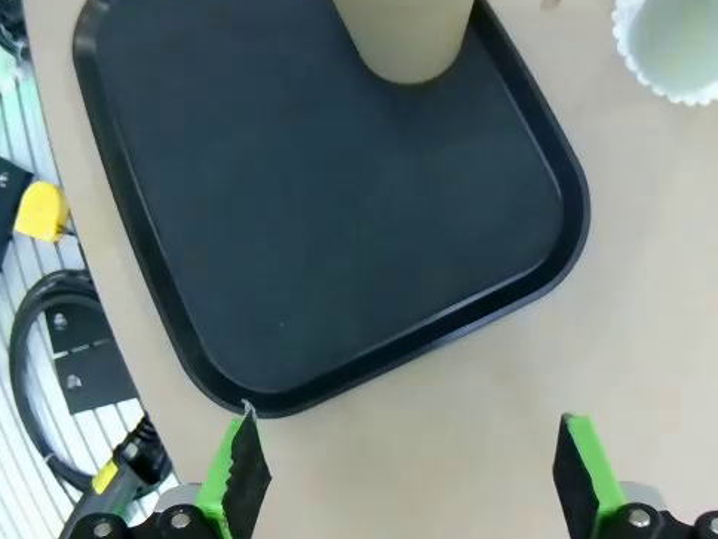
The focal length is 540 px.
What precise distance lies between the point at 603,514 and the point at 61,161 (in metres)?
0.388

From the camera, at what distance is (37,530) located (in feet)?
1.643

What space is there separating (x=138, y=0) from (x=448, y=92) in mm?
234

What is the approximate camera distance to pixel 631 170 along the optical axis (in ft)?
0.973

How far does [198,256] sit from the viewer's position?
32.6 centimetres

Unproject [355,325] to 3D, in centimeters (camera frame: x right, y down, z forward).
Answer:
(-0.2, 3.3, 31.2)

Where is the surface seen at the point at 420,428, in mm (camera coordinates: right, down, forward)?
(36, 95, 311)

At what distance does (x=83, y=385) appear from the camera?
18.95 inches

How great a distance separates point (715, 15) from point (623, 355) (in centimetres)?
20.1

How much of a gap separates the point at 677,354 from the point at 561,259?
0.100 metres

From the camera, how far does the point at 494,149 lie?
30.3 cm

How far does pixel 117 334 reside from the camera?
33.8 centimetres

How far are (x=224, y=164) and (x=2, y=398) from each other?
431 millimetres

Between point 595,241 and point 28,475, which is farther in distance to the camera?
point 28,475

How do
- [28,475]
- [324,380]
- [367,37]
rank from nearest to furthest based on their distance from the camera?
1. [367,37]
2. [324,380]
3. [28,475]

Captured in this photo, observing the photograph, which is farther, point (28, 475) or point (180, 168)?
point (28, 475)

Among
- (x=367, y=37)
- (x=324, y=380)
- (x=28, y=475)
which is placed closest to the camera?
(x=367, y=37)

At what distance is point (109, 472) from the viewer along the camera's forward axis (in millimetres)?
449

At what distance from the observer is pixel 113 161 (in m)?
0.329

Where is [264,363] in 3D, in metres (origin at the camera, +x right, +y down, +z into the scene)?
(-0.057, 0.056, 0.318)

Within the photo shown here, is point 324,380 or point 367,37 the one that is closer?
point 367,37

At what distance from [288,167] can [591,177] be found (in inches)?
7.19

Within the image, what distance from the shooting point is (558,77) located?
30.4 centimetres
